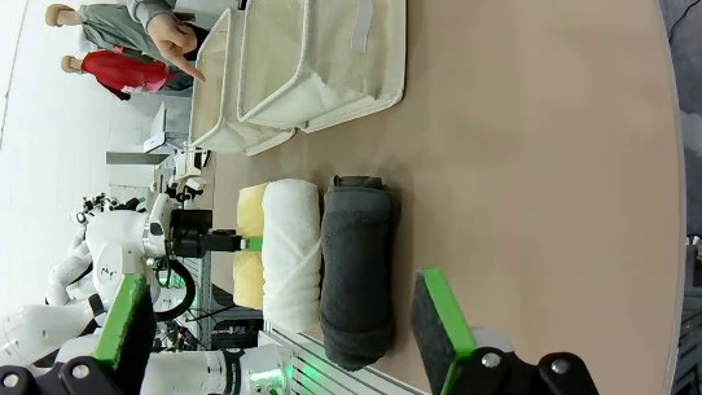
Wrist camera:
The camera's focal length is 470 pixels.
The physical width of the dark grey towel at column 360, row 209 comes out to three inches.
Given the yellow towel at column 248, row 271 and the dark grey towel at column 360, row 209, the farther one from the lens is the yellow towel.
